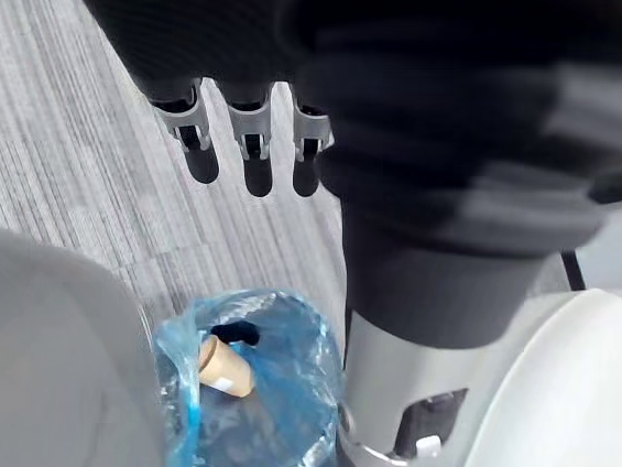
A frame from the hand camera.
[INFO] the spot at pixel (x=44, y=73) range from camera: 0.55 meters.
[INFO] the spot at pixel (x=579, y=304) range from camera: 0.62 meters.
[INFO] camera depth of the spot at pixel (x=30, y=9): 0.55 meters.
